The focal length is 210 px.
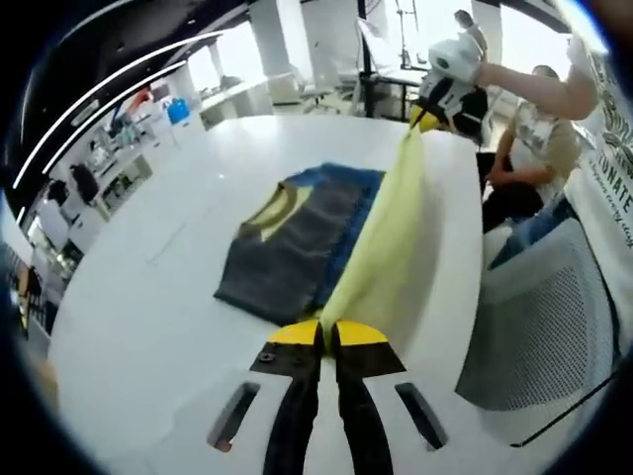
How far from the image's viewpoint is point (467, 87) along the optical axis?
20.9 cm

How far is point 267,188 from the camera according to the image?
0.439m

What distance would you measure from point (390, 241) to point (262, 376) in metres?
0.128

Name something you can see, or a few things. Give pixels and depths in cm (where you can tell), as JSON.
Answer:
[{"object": "white table", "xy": [149, 297], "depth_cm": 29.3}, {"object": "pale yellow garment", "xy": [381, 237], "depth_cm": 15.8}, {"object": "dark grey panel", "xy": [292, 247], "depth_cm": 31.7}, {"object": "mesh chair", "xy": [539, 327]}]

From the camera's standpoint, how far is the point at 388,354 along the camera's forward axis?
0.076 m

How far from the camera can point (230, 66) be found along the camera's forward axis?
337.8 centimetres

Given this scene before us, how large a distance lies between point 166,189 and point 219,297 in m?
0.541

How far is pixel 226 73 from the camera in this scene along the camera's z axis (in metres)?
3.539

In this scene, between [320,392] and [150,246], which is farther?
[150,246]

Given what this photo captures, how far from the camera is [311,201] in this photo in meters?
0.383

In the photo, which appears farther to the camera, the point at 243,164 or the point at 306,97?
the point at 306,97

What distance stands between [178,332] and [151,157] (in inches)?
85.26

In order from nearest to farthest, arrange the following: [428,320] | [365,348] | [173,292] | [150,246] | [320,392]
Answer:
[365,348] < [320,392] < [428,320] < [173,292] < [150,246]

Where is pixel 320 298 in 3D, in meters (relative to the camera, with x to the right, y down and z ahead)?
(-0.006, 0.081, 0.261)

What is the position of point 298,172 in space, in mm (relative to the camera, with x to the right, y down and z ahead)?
(-61, -140, 458)

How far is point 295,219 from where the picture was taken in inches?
14.11

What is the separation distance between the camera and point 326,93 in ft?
8.800

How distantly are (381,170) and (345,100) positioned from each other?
232.4 cm
